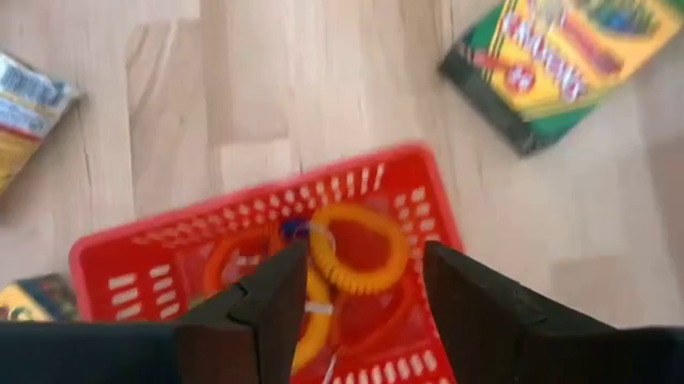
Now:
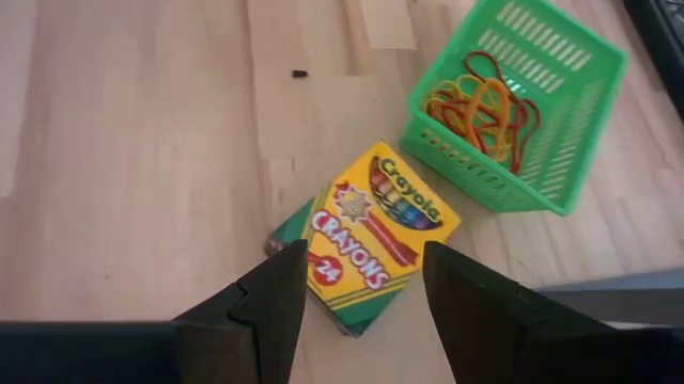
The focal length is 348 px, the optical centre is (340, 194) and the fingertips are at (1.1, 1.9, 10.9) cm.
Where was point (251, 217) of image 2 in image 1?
[421, 36]
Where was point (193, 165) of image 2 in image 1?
out of view
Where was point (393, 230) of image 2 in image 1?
[594, 38]
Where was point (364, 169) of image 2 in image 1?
out of view
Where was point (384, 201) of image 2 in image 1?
[585, 5]
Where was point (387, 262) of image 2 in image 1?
[586, 72]
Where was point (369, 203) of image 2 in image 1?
[567, 6]
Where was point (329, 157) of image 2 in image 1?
out of view
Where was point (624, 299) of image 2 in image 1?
out of view
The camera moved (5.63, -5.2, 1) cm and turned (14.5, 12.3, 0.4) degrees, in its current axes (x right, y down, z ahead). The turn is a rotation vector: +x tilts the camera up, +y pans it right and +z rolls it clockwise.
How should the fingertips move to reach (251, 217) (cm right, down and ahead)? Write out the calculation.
In image 1: (421, 36)
Lens distortion: small
Corrected for the turn = (421, 36) rotated by (-14.5, -12.3, -0.4) degrees = (341, 136)
Shift in x = 341 - 251 = 90 px
Pixels from centre = 341 - 340 = 1 px
Depth = (focal length * move right - pixels from centre * move ahead) / shift = (348 * 5.63 - 1 * 1) / 90 = (1959.24 - 1) / 90 = 1958.24 / 90 = 21.8 cm
Right of the camera = (x - centre x) * depth / focal length = (251 - 340) * 21.8 / 348 = -5.6 cm
Down from the camera = (y - centre y) * depth / focal length = (217 - 194) * 21.8 / 348 = 1.4 cm
From the fingertips = (right, down, depth) - fingertips = (-5.6, 1.4, 21.8) - (1.1, 1.9, 10.9) = (-6.7, -0.5, 10.9) cm
Between the fingers? no
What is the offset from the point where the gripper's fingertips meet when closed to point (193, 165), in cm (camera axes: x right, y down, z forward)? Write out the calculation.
In image 1: out of view, so can't triangulate
Depth by eye: about 21.9 cm
Right of the camera = (x - centre x) * depth / focal length = (193 - 340) * 21.9 / 348 = -9.3 cm
Down from the camera = (y - centre y) * depth / focal length = (165 - 194) * 21.9 / 348 = -1.8 cm
From the fingertips = (right, down, depth) - fingertips = (-9.3, -1.8, 21.9) - (1.1, 1.9, 10.9) = (-10.4, -3.7, 11.0) cm
Between the fingers? no
